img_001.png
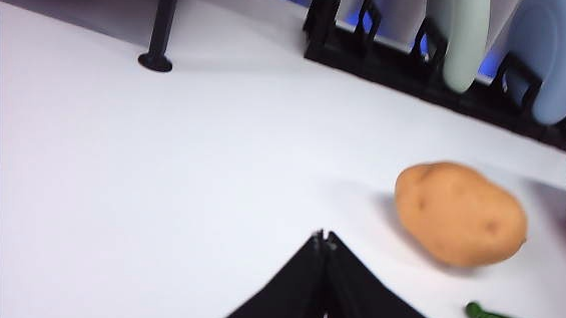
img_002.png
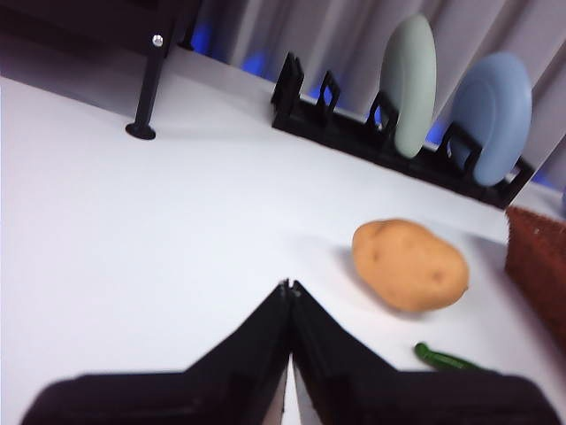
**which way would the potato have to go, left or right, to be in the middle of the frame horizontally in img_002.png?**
Left

